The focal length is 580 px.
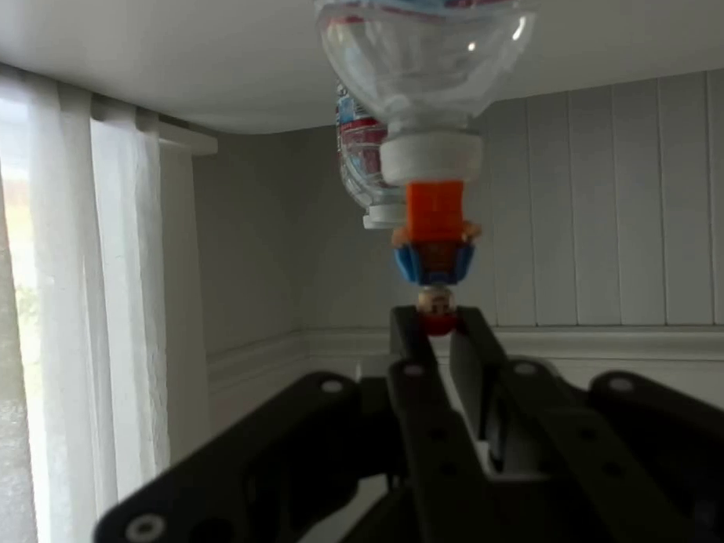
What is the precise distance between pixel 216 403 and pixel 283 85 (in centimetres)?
64.6

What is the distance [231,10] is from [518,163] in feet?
2.643

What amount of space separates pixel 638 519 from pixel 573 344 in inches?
46.57

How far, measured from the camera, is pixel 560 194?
115.3 centimetres

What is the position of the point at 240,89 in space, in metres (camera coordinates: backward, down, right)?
(-0.719, -0.229, -0.154)

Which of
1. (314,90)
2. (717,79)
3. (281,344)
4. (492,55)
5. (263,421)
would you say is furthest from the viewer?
(281,344)

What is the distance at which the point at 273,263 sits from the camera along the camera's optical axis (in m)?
1.287

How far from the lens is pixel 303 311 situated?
1.380m

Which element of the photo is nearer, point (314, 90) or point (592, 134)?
point (314, 90)

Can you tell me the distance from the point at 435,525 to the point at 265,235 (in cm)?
120.7

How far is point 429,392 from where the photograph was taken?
0.378 feet

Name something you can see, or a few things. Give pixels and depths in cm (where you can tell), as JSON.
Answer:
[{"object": "sweet", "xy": [435, 209], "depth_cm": 15.7}, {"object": "clear water bottle", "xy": [429, 56]}]

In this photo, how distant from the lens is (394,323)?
0.159 metres

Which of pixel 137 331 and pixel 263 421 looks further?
pixel 137 331

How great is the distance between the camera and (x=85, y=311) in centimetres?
69.5

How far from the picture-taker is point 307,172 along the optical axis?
51.71 inches

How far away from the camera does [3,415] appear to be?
1.873 ft

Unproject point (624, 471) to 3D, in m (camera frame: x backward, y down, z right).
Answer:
(-0.089, 0.030, 0.040)
